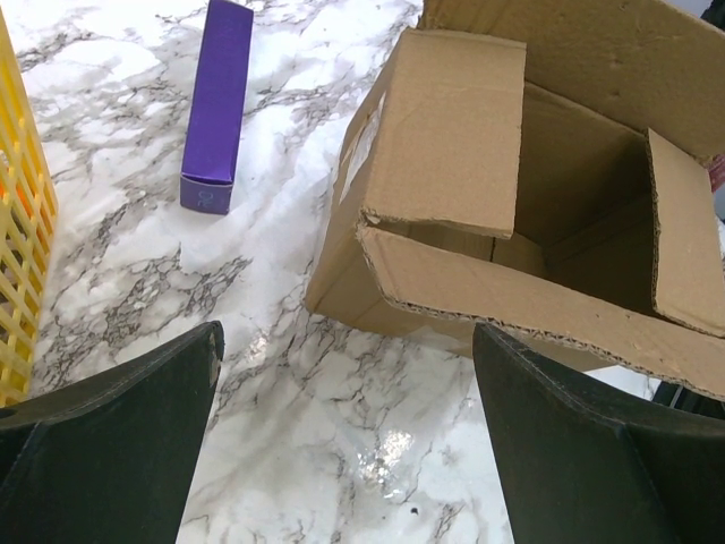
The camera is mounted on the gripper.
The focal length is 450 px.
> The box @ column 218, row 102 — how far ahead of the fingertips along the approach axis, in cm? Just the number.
25.4
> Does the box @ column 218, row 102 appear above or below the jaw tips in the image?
above
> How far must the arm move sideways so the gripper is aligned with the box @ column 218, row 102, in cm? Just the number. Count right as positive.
-11.2
